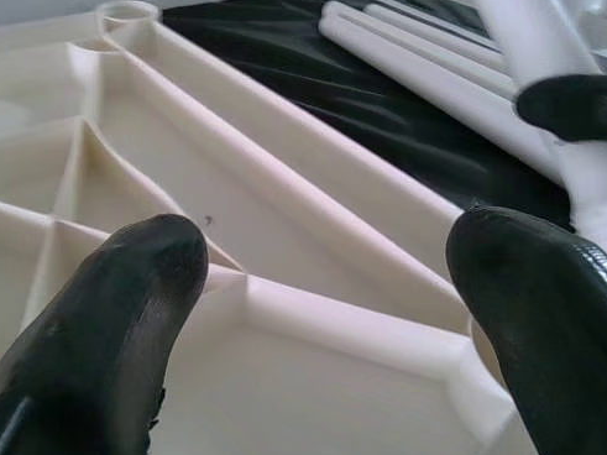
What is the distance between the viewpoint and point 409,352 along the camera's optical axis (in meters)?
0.21

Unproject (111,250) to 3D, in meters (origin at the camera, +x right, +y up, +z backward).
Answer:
(-0.029, -0.003, -0.074)

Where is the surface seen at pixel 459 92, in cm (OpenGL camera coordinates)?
(12.4, 10.7, -39.8)

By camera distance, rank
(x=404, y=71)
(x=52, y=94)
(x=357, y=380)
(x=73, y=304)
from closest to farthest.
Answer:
(x=73, y=304)
(x=357, y=380)
(x=52, y=94)
(x=404, y=71)

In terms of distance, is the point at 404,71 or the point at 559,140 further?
the point at 404,71

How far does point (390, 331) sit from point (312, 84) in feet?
0.90

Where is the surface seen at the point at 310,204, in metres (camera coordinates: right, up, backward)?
(0.004, 0.012, -0.262)

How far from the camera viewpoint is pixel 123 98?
13.22 inches

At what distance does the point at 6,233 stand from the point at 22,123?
11.7 cm

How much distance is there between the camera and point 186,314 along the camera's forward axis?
94mm

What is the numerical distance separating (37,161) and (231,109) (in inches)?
4.98

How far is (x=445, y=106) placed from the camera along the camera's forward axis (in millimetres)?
401

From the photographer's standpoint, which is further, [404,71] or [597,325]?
[404,71]

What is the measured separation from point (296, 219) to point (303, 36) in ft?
1.04

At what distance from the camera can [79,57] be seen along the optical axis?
1.199 feet

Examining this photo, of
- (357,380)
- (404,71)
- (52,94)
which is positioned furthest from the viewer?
(404,71)

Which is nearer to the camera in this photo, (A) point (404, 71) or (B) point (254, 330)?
(B) point (254, 330)

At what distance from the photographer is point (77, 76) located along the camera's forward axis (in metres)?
0.35

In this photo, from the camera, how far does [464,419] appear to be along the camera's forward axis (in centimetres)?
18.5

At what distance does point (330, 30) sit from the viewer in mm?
506

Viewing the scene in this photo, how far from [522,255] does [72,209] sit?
217 millimetres

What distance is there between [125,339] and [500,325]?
6.0cm

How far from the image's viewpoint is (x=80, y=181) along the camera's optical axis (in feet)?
0.84
